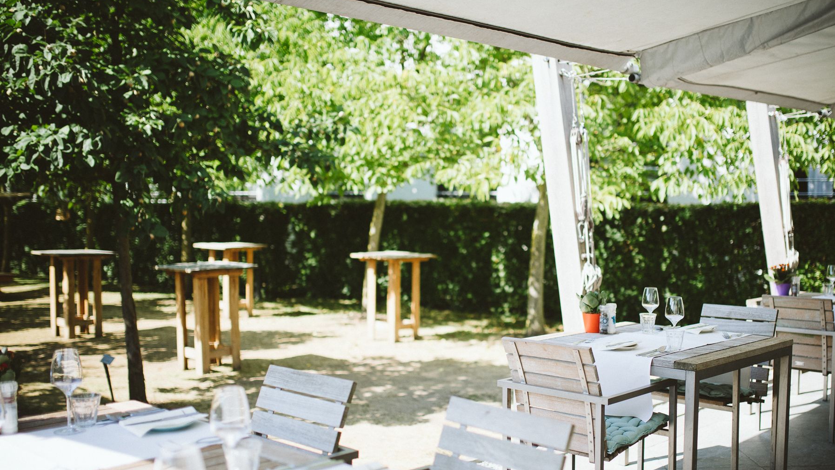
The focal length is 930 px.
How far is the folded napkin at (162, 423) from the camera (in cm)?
247.1
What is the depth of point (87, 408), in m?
2.429
